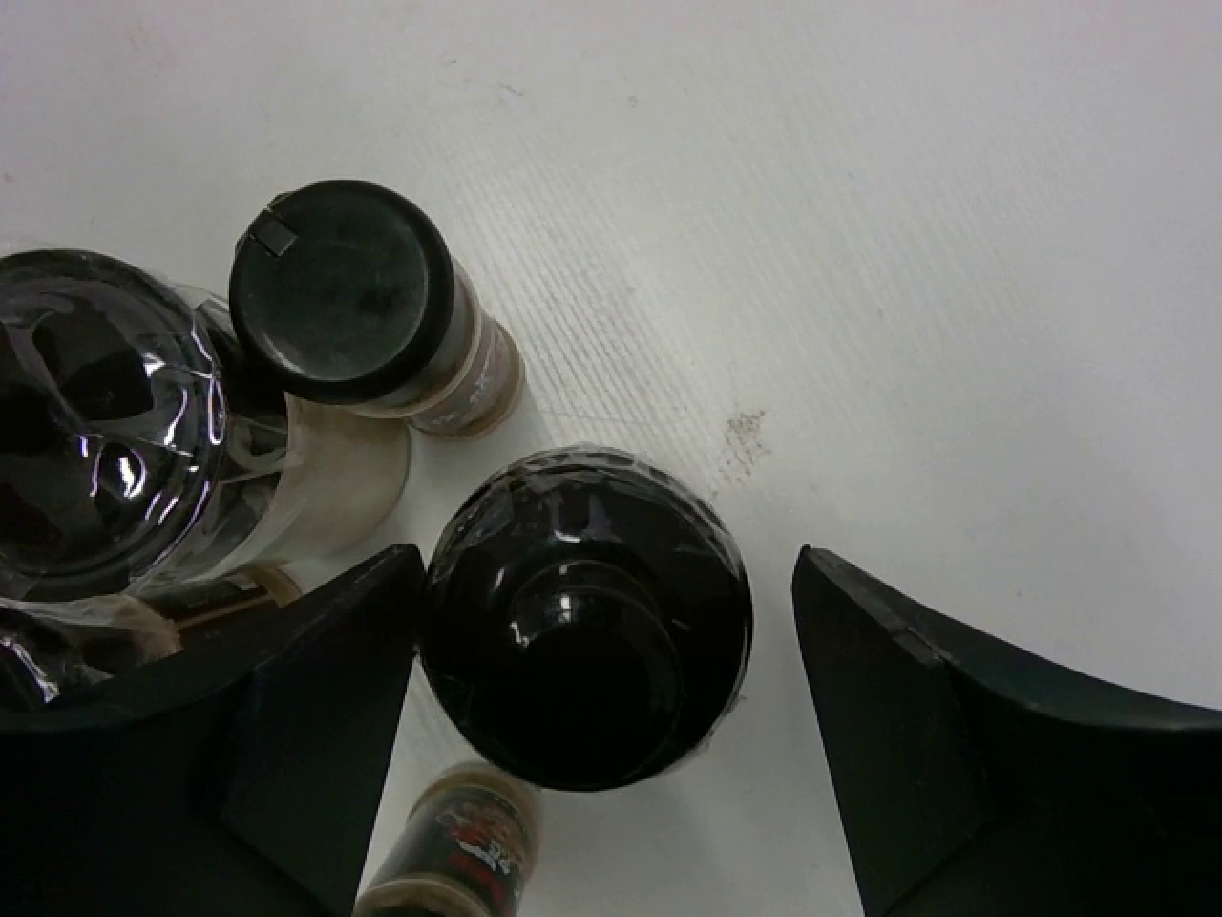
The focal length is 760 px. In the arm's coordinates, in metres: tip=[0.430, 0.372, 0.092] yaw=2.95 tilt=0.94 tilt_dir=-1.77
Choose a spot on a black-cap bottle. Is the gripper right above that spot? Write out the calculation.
Black-cap bottle: at (590, 640)
Where the gripper would land: (604, 560)
Error right in the picture: about -0.002 m
Error up in the picture: about -0.006 m
Picture right, in the arm's axes = (cos(yaw), sin(yaw)) = (cos(2.95), sin(2.95)) = (-0.982, 0.190)
Picture up, in the arm's axes = (-sin(yaw), cos(yaw)) = (-0.190, -0.982)
Move = error right * picture right + error up * picture up = -0.002 * (-0.982, 0.190) + (-0.006) * (-0.190, -0.982) = (0.003, 0.006) m
Target = tip + move = (0.430, 0.372) + (0.003, 0.006) = (0.433, 0.378) m
Length of the move = sqrt(0.003^2 + 0.006^2) = 0.007 m
Lined up (within 0.02 m)? 0.007 < 0.02, so yes
